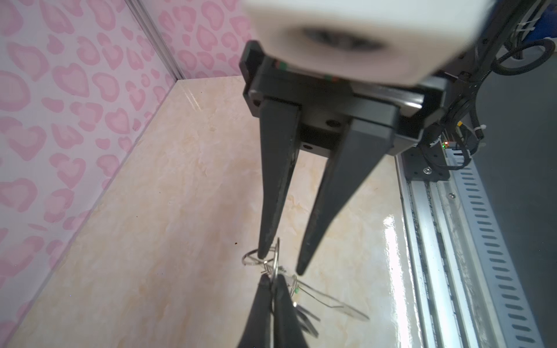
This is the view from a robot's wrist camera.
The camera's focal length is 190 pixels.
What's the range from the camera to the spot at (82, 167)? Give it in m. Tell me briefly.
The spot at (82, 167) sits 0.499 m from the camera.
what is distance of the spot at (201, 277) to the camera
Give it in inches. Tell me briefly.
In camera coordinates, the spot at (201, 277) has a depth of 14.3 in.
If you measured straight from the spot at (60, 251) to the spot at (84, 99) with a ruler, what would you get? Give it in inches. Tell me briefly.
The real-world distance between the spot at (60, 251) and the spot at (84, 99) is approximately 13.9 in.
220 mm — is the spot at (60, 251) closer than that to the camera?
No
